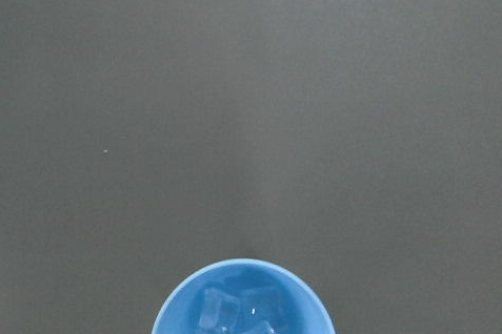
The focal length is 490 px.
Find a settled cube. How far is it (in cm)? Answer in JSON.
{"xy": [261, 301], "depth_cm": 26.6}
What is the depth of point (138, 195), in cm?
29.2
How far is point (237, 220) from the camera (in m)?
0.286
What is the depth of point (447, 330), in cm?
27.0
